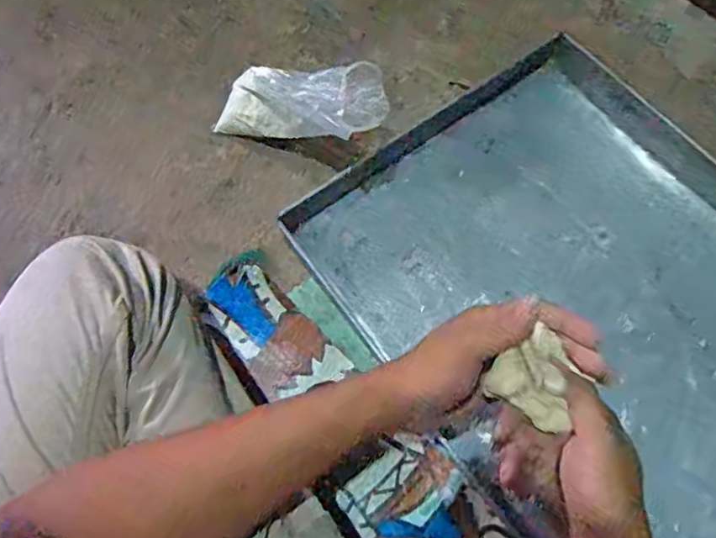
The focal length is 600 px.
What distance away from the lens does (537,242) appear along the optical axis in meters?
0.660

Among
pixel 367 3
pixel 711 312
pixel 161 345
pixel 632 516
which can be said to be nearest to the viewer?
pixel 632 516

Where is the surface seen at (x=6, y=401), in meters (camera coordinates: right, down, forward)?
(-0.252, 0.094, 0.430)

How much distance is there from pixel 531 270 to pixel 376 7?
396mm

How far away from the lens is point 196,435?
401mm

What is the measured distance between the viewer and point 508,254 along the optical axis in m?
0.654

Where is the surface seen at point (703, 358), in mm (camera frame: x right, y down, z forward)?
(340, 86, 623)

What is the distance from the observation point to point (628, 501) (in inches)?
15.69

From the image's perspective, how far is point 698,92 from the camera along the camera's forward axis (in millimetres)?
773

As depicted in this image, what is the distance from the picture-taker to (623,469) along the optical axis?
403mm

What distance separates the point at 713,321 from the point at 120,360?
566mm

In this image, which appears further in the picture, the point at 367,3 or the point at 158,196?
the point at 367,3

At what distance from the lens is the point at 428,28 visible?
0.780 m

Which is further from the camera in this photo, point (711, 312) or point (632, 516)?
point (711, 312)

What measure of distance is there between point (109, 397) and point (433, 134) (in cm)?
45.1

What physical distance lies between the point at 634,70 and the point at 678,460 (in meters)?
0.488

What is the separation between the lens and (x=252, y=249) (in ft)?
2.085

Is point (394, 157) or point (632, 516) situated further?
point (394, 157)

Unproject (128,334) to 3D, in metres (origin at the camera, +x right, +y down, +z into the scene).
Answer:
(-0.171, 0.048, 0.445)

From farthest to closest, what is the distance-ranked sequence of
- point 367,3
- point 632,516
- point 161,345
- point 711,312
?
point 367,3 > point 711,312 > point 161,345 > point 632,516

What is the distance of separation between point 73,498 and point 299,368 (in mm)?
259

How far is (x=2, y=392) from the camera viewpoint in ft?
1.417

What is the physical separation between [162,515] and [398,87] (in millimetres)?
554
